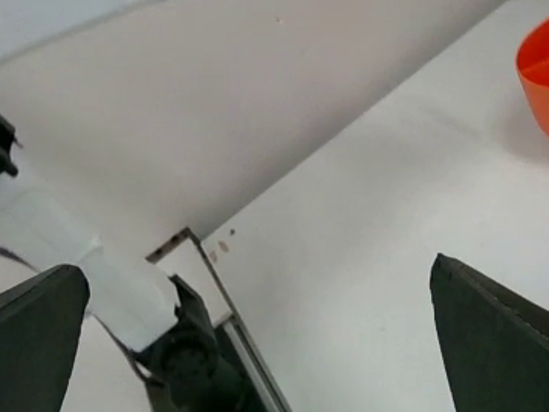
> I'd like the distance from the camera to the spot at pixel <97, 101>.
roughly 76.4 centimetres
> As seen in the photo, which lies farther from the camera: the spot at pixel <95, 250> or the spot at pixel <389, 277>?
the spot at pixel <389, 277>
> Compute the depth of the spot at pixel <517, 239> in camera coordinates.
roughly 57.3 centimetres
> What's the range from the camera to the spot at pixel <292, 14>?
roughly 80.6 centimetres
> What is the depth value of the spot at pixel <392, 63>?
roughly 88.7 centimetres
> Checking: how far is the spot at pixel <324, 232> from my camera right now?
roughly 72.7 centimetres
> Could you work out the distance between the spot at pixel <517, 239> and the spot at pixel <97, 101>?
roughly 52.1 centimetres
